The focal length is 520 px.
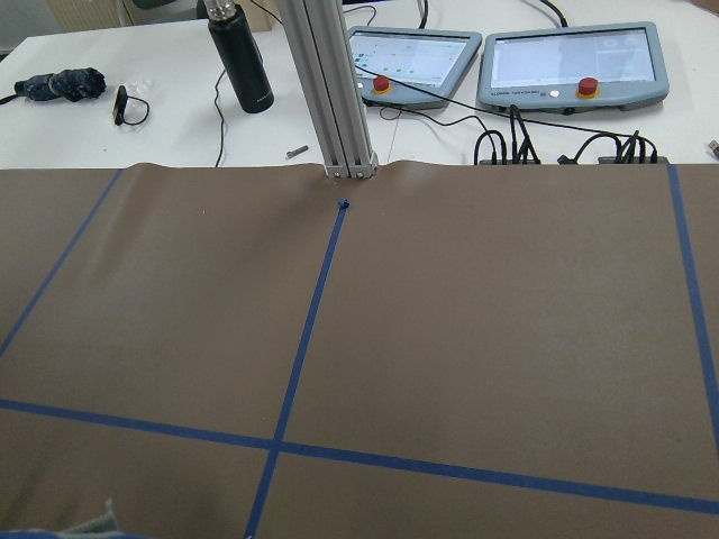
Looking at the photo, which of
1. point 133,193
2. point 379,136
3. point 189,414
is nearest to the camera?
point 189,414

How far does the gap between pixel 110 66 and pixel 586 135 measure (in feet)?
3.723

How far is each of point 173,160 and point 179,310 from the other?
1.555ft

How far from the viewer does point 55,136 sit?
114.9 cm

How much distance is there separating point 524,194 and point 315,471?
0.408 m

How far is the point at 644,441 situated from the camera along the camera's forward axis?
1.478 ft

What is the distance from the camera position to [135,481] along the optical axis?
518 millimetres

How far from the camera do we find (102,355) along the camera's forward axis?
2.041 feet

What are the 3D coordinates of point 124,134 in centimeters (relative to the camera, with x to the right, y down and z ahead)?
(-50.1, -28.3, 109.9)

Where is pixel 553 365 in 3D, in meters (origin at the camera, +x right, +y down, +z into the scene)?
(0.188, 0.096, 0.509)

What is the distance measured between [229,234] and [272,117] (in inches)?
16.31

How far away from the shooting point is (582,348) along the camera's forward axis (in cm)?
51.3

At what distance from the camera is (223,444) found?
0.524m

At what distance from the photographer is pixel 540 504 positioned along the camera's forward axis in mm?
437

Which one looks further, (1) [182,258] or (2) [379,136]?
(2) [379,136]

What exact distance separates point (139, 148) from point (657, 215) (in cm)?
93.3

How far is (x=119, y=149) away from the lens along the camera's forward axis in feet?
3.500

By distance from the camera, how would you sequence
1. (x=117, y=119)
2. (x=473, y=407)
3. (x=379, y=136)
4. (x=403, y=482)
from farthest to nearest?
1. (x=117, y=119)
2. (x=379, y=136)
3. (x=473, y=407)
4. (x=403, y=482)

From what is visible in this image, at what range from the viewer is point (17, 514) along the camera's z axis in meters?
0.519

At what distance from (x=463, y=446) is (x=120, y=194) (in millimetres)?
632

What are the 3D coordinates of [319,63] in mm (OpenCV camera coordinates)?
(-46, -228, 580)

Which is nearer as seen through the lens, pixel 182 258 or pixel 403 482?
pixel 403 482

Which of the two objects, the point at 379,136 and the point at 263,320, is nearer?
the point at 263,320
